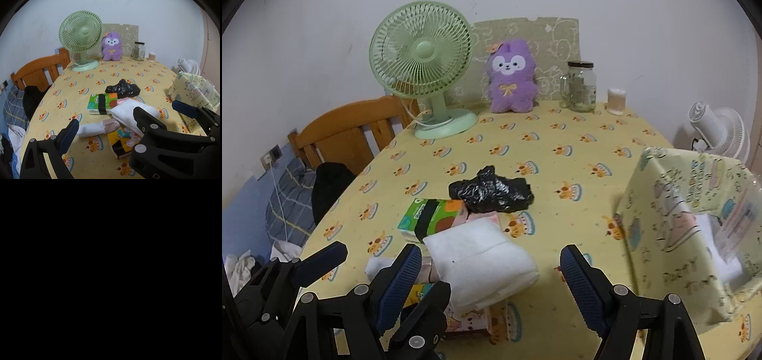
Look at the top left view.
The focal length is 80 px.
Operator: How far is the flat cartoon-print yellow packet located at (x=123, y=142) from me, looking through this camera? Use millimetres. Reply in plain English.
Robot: The z-distance from the camera to the flat cartoon-print yellow packet located at (x=123, y=142) is 129 mm.
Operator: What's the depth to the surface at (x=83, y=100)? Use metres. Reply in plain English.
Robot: From the viewpoint of this photo, the surface at (x=83, y=100) is 0.249 m away.
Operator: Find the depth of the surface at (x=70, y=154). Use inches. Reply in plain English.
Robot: The surface at (x=70, y=154) sits 5.0 in from the camera.
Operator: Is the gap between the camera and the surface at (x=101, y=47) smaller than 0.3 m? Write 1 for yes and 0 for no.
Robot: 0
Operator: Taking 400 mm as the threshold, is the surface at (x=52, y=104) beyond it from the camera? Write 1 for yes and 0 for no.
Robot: 0
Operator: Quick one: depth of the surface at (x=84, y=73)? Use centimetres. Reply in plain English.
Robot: The depth of the surface at (x=84, y=73) is 39.6 cm.
